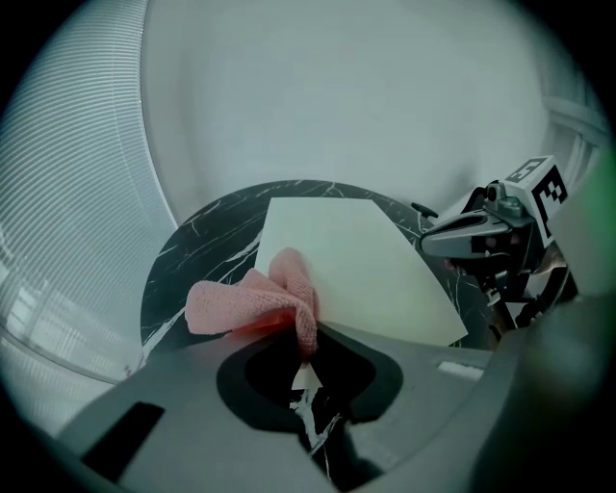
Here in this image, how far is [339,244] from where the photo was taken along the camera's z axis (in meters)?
0.210

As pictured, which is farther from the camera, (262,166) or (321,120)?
(262,166)

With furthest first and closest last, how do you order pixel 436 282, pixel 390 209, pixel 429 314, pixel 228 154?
pixel 228 154
pixel 390 209
pixel 436 282
pixel 429 314

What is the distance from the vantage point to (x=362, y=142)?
66.6 cm

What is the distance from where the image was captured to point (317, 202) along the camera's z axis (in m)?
0.303

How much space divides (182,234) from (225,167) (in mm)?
765

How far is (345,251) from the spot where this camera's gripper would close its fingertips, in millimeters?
110

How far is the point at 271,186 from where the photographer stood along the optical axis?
524 millimetres

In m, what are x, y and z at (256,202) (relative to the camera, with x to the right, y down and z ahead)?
(-0.155, -0.138, 0.419)

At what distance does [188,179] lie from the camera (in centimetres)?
81.0

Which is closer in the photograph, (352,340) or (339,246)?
(352,340)

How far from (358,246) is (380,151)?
79.2 centimetres

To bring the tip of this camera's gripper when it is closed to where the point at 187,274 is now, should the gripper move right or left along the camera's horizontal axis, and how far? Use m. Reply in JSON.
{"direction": "left", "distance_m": 0.221}

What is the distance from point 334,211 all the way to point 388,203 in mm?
353

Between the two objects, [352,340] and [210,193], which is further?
[210,193]

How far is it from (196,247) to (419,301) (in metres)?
0.389

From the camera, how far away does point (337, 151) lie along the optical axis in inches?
28.13

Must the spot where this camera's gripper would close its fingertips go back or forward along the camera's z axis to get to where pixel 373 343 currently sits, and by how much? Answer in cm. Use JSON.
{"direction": "back", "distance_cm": 4.4}

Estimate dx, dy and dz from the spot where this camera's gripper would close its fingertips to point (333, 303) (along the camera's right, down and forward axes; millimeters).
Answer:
(19, 4, 32)

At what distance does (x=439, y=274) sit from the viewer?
254 millimetres

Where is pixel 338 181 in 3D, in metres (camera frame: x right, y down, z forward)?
(0.186, -0.401, 0.823)

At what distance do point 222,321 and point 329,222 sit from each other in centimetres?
21.1

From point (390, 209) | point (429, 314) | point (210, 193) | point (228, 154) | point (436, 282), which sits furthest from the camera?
point (210, 193)

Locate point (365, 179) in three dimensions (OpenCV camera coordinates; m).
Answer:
(0.349, -0.413, 0.796)

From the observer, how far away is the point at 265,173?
2.740 feet

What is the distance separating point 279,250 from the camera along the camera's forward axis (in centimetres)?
18.9

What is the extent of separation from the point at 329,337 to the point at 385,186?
3.180 feet
